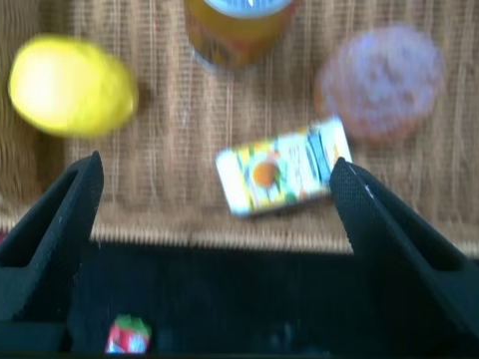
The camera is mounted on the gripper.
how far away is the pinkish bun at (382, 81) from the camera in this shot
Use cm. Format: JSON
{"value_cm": 18.2}

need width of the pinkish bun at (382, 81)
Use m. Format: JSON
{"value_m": 0.064}

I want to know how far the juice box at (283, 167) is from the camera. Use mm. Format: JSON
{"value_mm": 201}

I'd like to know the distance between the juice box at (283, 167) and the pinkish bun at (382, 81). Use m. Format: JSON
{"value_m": 0.072}

